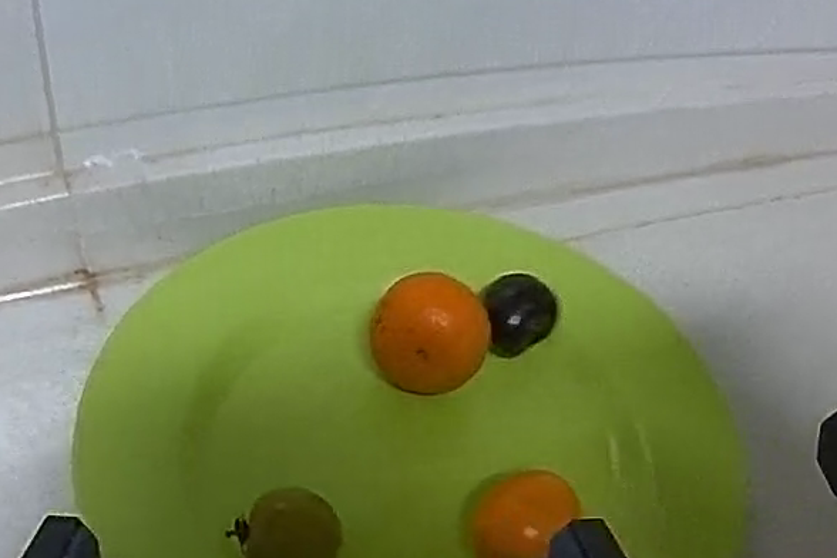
> Would pulling the green fruit at (289, 535) toward the orange at (432, 329) mean dragging it to the left in the image?
Options: yes | no
no
> Sweeping your gaze down the frame from its upper edge, which would you notice first, the green fruit at (289, 535) or the orange at (432, 329)?
Options: the green fruit | the orange
the orange
> To push the green fruit at (289, 535) away from the orange at (432, 329), should I put my hand on the left or right side of the green fruit at (289, 535), as seen from the camera?
Options: left | right
right
> Which direction of camera yaw, right or left, would bring the green plate at (234, 380) closer to the middle of the image?
Options: left | right
left
